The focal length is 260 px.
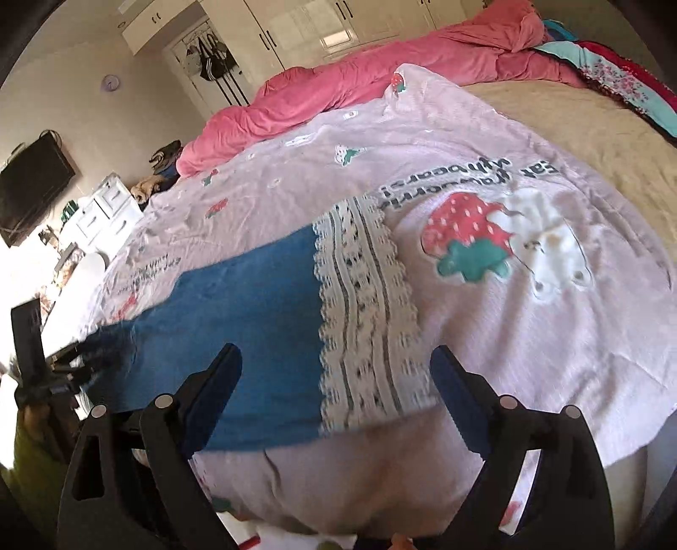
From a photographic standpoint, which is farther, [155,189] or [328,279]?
[155,189]

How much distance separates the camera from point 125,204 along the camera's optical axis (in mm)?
1276

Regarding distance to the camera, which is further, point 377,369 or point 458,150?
point 458,150

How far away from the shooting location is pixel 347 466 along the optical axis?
12.7 centimetres

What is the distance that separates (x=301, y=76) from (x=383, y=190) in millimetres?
1445

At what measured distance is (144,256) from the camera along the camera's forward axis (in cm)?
51.1

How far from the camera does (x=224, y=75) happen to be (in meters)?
2.256

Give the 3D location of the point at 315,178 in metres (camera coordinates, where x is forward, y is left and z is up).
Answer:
(0.380, 0.033, 0.155)

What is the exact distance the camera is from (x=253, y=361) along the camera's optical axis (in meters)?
0.193

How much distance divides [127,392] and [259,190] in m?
0.401

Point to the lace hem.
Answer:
[364, 305]

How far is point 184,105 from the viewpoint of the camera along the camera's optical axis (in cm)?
229.3

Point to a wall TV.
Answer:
(34,182)

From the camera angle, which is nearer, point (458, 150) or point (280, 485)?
point (280, 485)

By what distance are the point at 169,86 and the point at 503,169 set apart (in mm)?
3638

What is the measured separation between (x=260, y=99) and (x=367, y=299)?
0.908 metres

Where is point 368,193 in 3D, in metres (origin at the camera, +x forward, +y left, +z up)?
(0.291, -0.038, 0.099)

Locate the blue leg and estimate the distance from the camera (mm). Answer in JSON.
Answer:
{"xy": [246, 322], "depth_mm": 222}

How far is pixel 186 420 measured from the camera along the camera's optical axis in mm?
60

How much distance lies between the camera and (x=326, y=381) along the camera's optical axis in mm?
161
